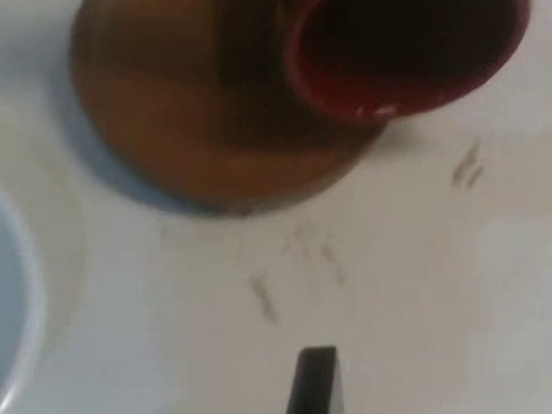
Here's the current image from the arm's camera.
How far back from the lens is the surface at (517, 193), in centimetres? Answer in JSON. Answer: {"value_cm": 45.7}
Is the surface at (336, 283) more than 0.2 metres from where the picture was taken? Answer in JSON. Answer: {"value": true}
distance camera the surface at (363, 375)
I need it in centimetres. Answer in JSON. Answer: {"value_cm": 41.5}
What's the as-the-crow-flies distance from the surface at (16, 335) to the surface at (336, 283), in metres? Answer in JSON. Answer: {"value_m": 0.134}
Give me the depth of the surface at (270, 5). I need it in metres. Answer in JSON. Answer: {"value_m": 0.412}
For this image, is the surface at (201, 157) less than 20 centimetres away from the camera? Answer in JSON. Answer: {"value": false}
